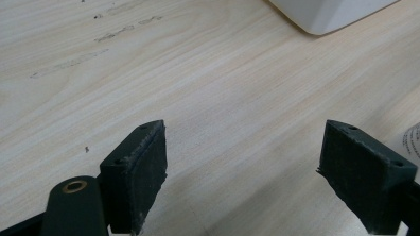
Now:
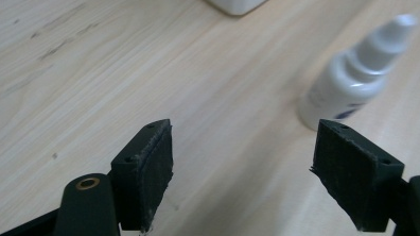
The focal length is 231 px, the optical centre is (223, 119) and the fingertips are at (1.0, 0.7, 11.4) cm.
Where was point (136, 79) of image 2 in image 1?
[193, 81]
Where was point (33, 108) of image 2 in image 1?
[77, 91]
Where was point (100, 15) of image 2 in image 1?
[166, 9]
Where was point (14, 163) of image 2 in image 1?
[42, 147]
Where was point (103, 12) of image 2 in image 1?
[170, 6]
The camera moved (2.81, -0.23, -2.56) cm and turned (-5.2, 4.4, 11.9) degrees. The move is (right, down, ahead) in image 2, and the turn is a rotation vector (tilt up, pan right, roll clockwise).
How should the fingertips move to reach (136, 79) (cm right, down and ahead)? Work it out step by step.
Same point in image 1: (193, 81)
Lens distortion: small
Without the rotation = (193, 81) rotated by (5.2, -4.4, -11.9) degrees = (164, 68)
Parallax in x = 164 - 136 = 28 px
Pixels from centre = 164 - 223 = -59 px
Depth = (focal length * move right - pixels from centre * move ahead) / parallax = (231 * 2.81 - (-59) * (-2.56)) / 28 = (649.11 - 151.04) / 28 = 498.07 / 28 = 17.8 cm
Right of the camera = (x - centre x) * depth / focal length = (136 - 223) * 17.8 / 231 = -6.7 cm
Down from the camera = (y - centre y) * depth / focal length = (79 - 119) * 17.8 / 231 = -3.1 cm
Offset = (right, down, depth) - fingertips = (-6.7, -3.1, 17.8) - (1.0, 0.7, 11.4) = (-7.7, -3.8, 6.4) cm
Between the fingers? no
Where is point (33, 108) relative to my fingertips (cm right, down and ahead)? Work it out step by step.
Same point in image 1: (77, 91)
Lens distortion: small, but the point shifts too little to triangulate reliably
Depth: about 15.8 cm
Right of the camera: about -13.2 cm
Down from the camera: about -0.7 cm
Offset = (right, down, depth) - fingertips = (-13.2, -0.7, 15.8) - (1.0, 0.7, 11.4) = (-14.2, -1.4, 4.4) cm
Between the fingers? no
